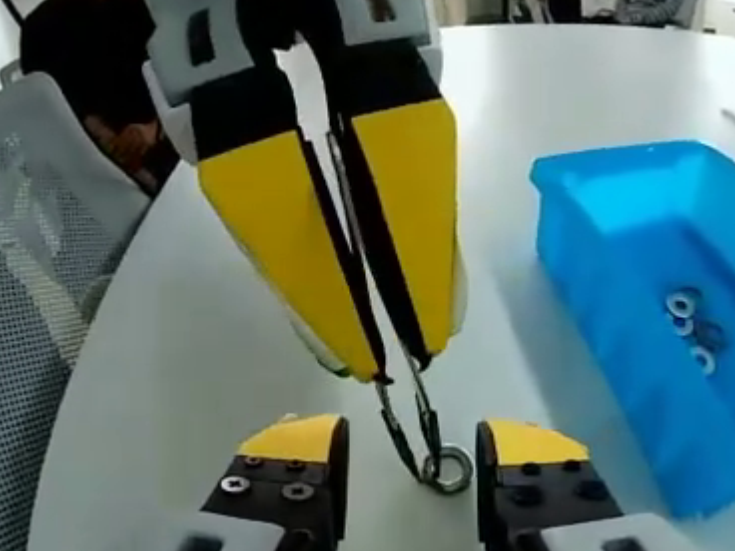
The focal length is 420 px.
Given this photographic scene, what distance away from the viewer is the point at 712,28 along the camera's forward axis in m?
1.992

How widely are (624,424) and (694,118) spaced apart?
0.352 m

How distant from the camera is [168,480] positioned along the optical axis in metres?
0.145

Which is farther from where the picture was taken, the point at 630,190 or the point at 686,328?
the point at 630,190

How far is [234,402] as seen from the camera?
0.171m

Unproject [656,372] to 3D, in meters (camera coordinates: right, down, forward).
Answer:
(0.091, 0.034, 0.111)

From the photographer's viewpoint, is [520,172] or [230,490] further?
[520,172]

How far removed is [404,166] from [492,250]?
153 mm

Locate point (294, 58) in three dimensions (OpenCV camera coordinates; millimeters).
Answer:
(-126, -344, 610)

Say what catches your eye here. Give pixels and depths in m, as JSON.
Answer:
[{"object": "small steel washer", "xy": [448, 468], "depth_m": 0.137}, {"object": "blue container", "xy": [614, 170], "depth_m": 0.181}]

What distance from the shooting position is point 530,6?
180.9 cm

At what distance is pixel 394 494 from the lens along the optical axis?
0.134 meters

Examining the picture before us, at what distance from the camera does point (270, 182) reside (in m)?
0.074

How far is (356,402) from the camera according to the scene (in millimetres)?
165

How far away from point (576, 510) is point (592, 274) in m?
0.106

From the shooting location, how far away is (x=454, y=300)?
74 mm

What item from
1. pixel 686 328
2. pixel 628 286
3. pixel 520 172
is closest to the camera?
pixel 628 286

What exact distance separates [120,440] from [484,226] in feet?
0.726
